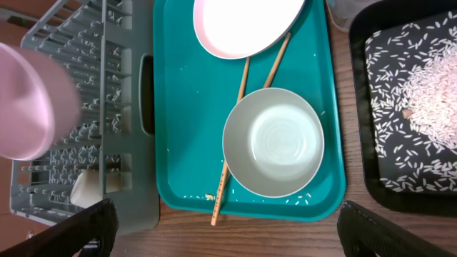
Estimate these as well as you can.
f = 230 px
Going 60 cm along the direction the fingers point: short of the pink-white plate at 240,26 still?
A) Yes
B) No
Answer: B
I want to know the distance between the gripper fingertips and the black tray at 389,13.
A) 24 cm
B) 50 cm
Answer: A
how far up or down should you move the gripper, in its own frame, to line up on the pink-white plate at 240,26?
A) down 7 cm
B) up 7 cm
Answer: B
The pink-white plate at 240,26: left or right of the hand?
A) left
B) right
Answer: B
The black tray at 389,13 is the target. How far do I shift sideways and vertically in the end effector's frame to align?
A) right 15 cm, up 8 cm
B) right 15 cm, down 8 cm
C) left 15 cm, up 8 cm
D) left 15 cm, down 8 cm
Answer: A
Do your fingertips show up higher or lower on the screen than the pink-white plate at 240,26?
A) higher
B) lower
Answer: B
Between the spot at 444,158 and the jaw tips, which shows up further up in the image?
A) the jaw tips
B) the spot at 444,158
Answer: B
